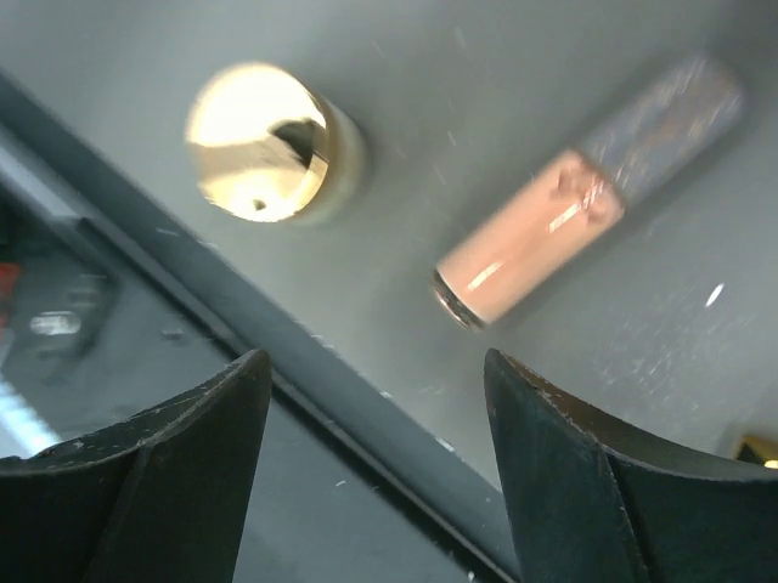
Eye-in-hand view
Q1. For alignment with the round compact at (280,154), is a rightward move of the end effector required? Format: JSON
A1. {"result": false}

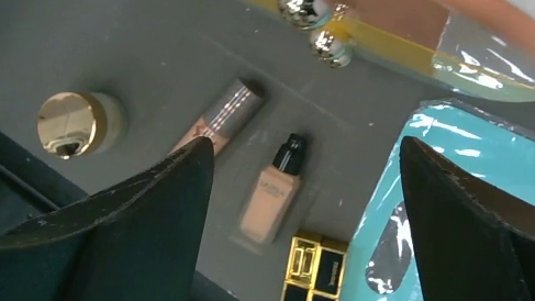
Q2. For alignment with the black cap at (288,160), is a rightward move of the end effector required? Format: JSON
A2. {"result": false}

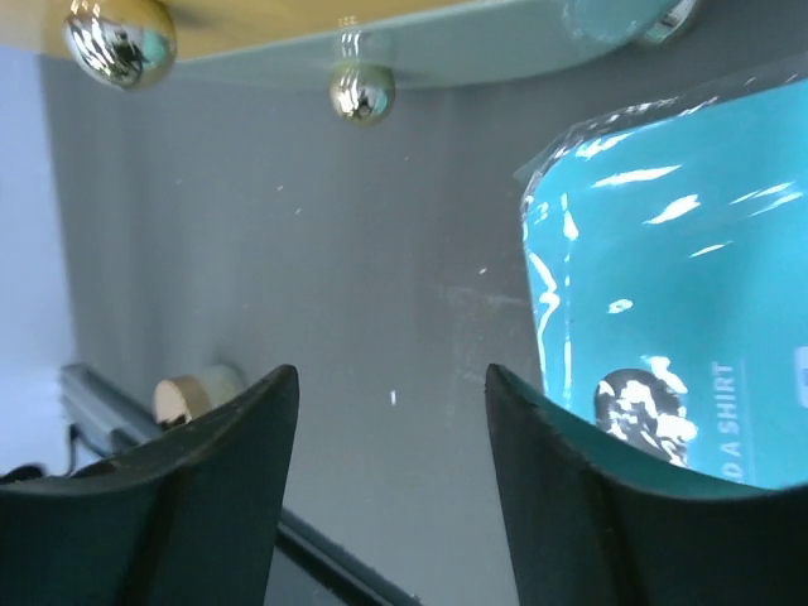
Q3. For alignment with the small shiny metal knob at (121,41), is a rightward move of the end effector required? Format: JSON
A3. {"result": false}

